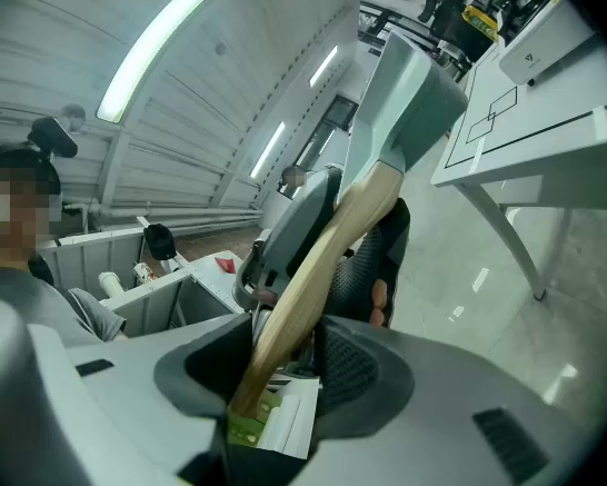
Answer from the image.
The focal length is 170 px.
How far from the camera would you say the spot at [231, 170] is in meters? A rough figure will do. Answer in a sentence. Measured from the camera, the spot at [231, 170] is 2.6 m away.
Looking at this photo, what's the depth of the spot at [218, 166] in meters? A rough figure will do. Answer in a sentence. The photo places the spot at [218, 166] at a depth of 2.3 m.
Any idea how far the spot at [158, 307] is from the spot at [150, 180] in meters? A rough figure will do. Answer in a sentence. The 3D distance between the spot at [158, 307] and the spot at [150, 180] comes to 1.6 m.
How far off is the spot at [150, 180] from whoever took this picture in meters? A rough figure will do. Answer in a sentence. Looking through the camera, the spot at [150, 180] is about 1.4 m away.
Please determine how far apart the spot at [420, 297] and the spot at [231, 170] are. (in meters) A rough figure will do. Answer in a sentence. The distance from the spot at [420, 297] to the spot at [231, 170] is 3.1 m.
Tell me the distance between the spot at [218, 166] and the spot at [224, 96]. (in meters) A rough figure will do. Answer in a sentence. The distance from the spot at [218, 166] to the spot at [224, 96] is 1.1 m.
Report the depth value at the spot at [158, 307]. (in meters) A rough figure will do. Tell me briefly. The spot at [158, 307] is at a depth of 0.7 m.
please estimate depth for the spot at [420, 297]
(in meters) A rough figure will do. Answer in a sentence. The camera is separated from the spot at [420, 297] by 1.2 m.
